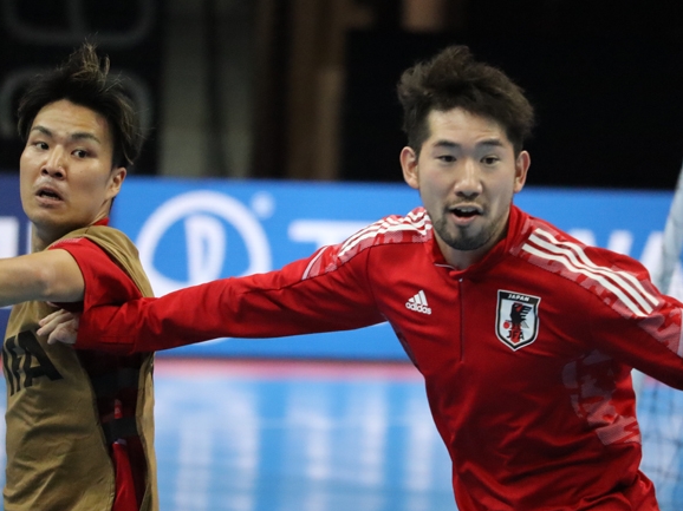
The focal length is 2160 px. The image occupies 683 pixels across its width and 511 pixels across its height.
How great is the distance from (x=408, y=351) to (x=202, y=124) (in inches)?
857

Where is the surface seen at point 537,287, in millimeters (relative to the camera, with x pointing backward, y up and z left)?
(-5086, -75, -461)

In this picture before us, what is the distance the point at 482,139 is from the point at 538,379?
59 centimetres

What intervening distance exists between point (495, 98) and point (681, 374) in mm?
885

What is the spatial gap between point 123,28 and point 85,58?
1565cm

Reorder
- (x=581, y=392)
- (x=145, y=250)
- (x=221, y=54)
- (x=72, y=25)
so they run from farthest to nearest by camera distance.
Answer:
(x=221, y=54)
(x=72, y=25)
(x=145, y=250)
(x=581, y=392)

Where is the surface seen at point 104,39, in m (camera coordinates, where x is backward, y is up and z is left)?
(-21.35, 2.14, 2.34)

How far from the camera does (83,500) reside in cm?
519

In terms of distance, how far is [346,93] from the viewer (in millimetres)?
22302

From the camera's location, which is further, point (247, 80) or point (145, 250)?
point (247, 80)

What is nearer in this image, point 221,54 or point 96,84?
point 96,84

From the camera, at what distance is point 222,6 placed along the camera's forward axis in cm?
2699

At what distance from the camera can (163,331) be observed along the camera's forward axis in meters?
5.52

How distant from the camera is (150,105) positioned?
840 inches

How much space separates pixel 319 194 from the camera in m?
17.4

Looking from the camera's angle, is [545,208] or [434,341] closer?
[434,341]

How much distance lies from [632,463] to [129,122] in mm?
1617

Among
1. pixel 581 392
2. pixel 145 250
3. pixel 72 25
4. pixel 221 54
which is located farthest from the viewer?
pixel 221 54

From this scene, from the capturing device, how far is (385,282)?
561 centimetres

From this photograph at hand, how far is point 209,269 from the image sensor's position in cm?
1723

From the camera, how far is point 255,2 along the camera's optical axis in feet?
88.0

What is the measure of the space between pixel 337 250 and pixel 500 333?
31.6 inches

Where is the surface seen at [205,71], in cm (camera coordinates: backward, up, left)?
(-2726, 233, 172)
